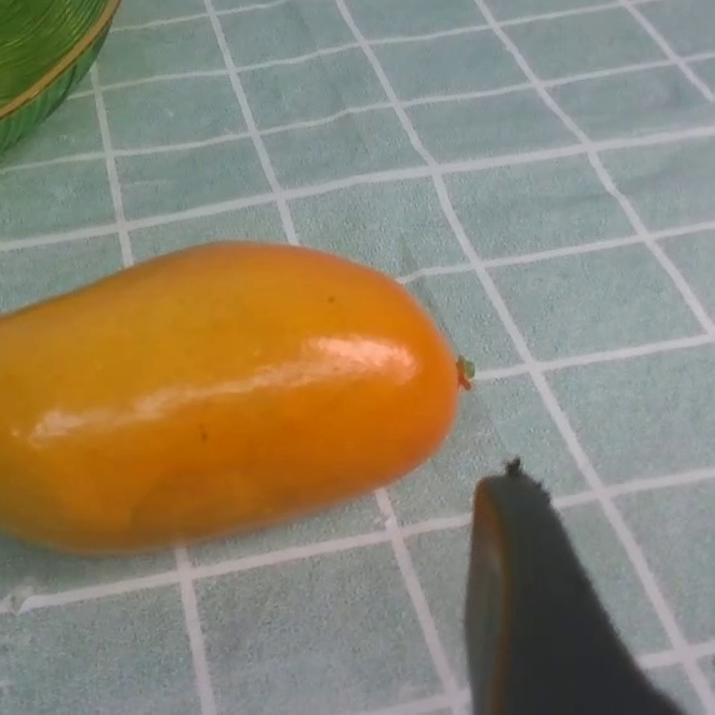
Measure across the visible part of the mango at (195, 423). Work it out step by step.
Physical size ≈ 6.2 cm
Opposite edges: (148, 261), (228, 534)
Apparent size = sqrt((228 - 148)^2 + (534 - 261)^2) = 284 px
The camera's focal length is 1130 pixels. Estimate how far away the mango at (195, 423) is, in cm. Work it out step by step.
Depth = focal length * physical size / apparent size = 1130 * 6.2 / 284 = 24.7 cm
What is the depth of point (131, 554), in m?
0.242
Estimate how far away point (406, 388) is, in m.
0.233
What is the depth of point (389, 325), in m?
0.238
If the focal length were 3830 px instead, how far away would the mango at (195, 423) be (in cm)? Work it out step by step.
Depth = focal length * physical size / apparent size = 3830 * 6.2 / 284 = 83.6 cm
